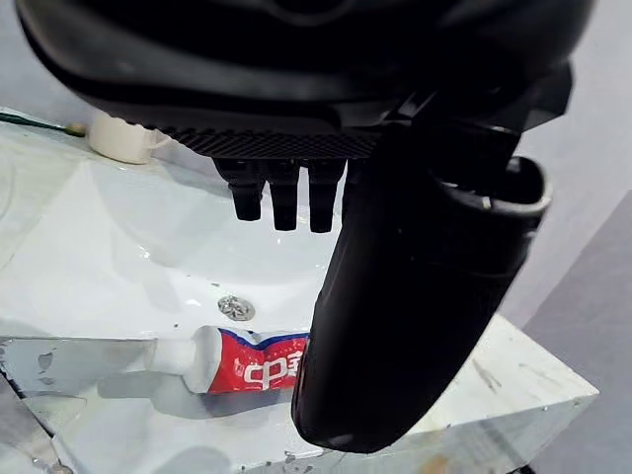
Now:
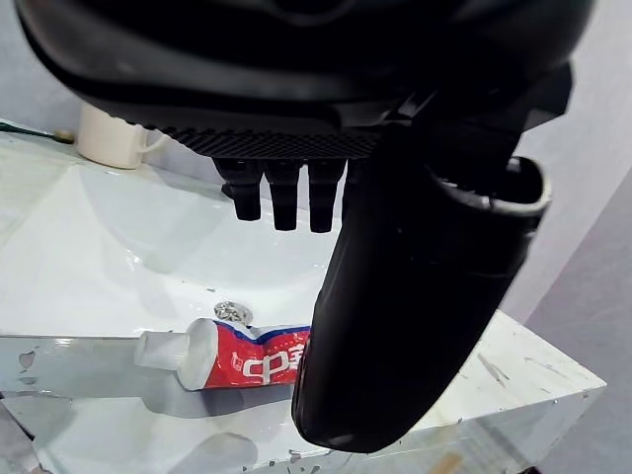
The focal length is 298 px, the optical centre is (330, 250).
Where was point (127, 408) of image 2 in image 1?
[137, 408]
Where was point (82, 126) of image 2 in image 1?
[94, 121]
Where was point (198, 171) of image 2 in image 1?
[206, 166]
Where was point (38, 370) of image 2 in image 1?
[55, 371]
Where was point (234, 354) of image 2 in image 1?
[236, 360]
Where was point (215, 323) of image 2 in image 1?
[219, 331]
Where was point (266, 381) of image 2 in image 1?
[265, 387]
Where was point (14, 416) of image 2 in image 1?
[35, 414]
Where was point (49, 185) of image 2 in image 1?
[62, 182]
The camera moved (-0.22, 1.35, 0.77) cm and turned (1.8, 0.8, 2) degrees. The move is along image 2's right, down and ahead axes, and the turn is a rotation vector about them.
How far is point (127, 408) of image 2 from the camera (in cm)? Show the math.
Same point in image 1: (137, 408)
Lens distortion: small
With the camera's turn undone = (137, 408) rotated by (-1.8, -0.8, -2) degrees = (133, 429)
Shift in y = 429 - 408 = 21 px
Pixels from centre = 429 - 250 = 179 px
Depth = (focal length * move down - pixels from centre * move ahead) / shift = (298 * 1.35 - 179 * 0.77) / 21 = (402.3 - 137.83) / 21 = 264.47 / 21 = 12.6 cm
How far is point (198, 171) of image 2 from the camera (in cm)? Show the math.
Same point in image 1: (206, 166)
Lens distortion: small
With the camera's turn undone = (206, 166) rotated by (-1.8, -0.8, -2) degrees = (199, 180)
Shift in y = 180 - 171 = 9 px, too small to triangulate
Depth ~ 49.5 cm
